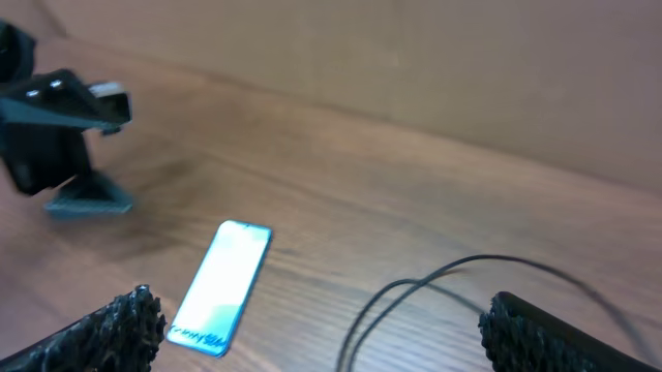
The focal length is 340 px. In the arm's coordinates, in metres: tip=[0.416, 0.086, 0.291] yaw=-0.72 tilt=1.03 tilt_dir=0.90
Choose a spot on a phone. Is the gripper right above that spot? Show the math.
Phone: pixel (205, 321)
Where the gripper would land: below the image
Gap right in the image ≈ -0.171 m
Gap up in the image ≈ 0.060 m
Image right, in the arm's axes = (cos(yaw), sin(yaw)) = (cos(-0.72), sin(-0.72)) = (0.752, -0.659)
Image up, in the arm's axes = (-sin(yaw), cos(yaw)) = (0.659, 0.752)
Move = gap right · image right + gap up · image up = -0.171 · (0.752, -0.659) + 0.060 · (0.659, 0.752) = (-0.089, 0.158) m
Target = tip + move = (0.416, 0.086) + (-0.089, 0.158) = (0.327, 0.244) m
Distance to move = √((-0.089)² + 0.158²) = 0.181 m
Lined up (within 0.02 m)? 0.181 ≥ 0.02, so no
